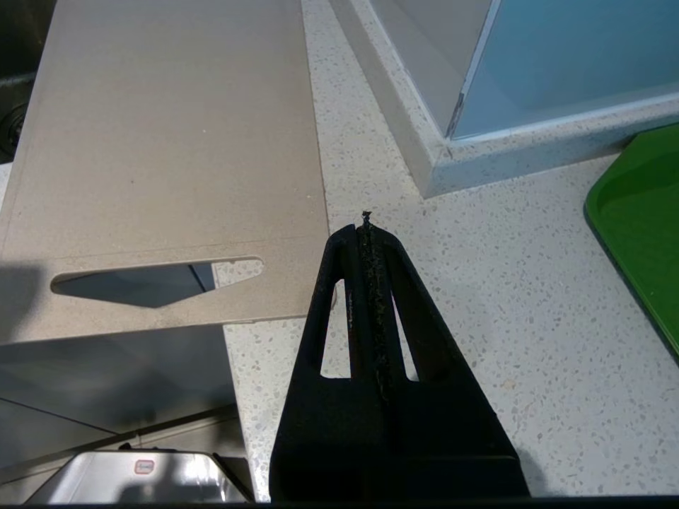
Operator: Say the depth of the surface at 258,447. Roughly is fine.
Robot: 27 cm.
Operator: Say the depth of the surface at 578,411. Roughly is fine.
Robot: 28 cm.
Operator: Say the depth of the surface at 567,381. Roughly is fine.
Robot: 29 cm.
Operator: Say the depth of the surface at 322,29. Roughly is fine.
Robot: 44 cm.
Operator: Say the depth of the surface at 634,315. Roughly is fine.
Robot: 31 cm.
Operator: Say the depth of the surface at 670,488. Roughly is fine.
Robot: 26 cm.
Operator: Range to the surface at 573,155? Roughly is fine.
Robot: 36 cm.
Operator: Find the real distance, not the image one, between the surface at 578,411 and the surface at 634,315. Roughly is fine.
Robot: 8 cm.
